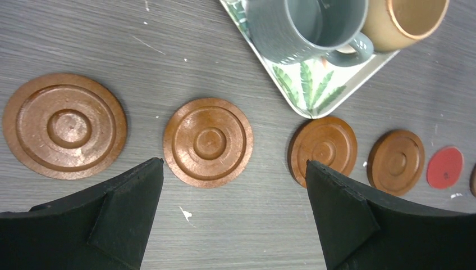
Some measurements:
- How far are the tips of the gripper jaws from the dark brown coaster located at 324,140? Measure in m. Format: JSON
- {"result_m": 0.228}
